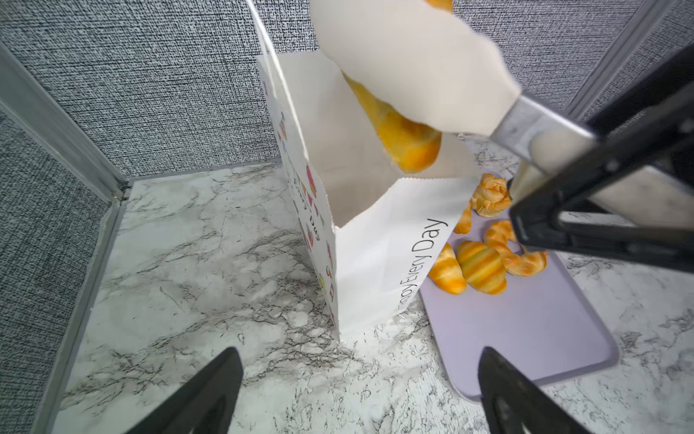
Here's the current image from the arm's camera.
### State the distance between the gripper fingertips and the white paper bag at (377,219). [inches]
3.1 in, roughly.

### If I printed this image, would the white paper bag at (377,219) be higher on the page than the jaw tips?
Yes.

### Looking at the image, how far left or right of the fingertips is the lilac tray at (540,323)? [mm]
Estimate: 290 mm right.

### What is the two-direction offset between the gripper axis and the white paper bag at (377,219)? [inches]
The gripper should go 0.6 in right and 0.8 in up.

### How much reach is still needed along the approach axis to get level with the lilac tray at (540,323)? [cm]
Around 20.7 cm forward.

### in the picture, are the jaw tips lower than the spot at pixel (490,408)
No.

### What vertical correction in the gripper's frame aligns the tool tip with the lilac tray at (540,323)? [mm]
In the gripper's own frame, the vertical correction needed to align with the lilac tray at (540,323) is 213 mm down.

